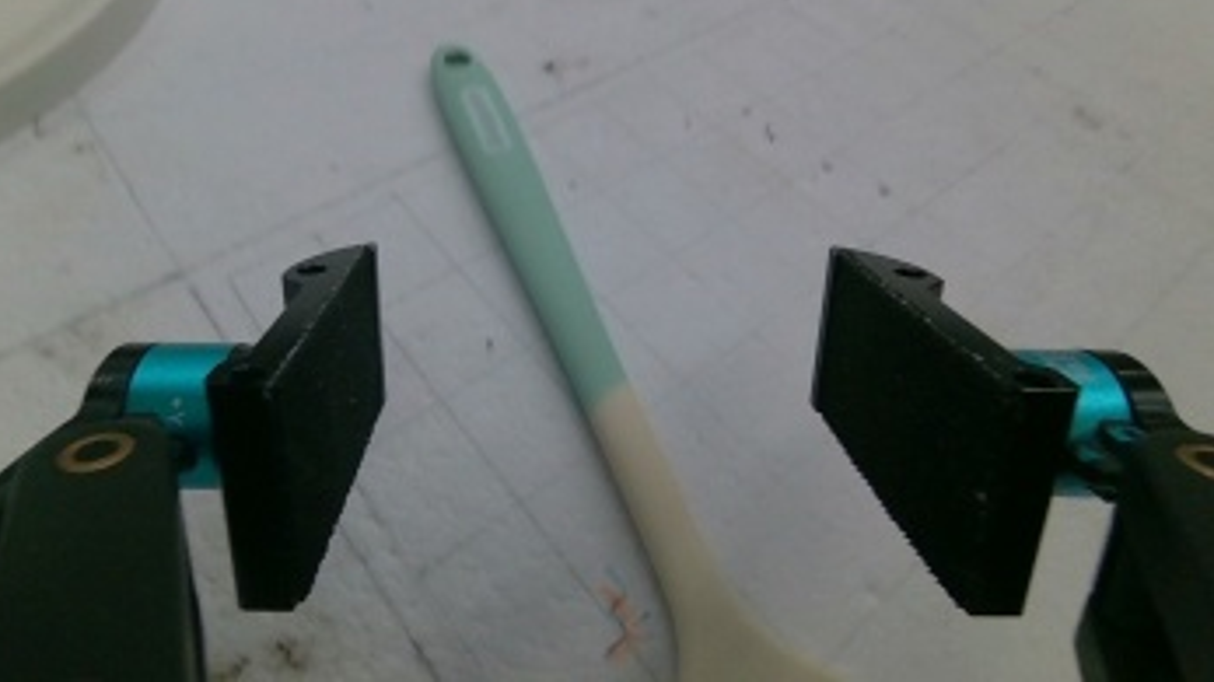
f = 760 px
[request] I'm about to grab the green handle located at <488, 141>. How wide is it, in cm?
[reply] 1.3 cm
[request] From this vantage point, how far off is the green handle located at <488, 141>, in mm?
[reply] 174 mm
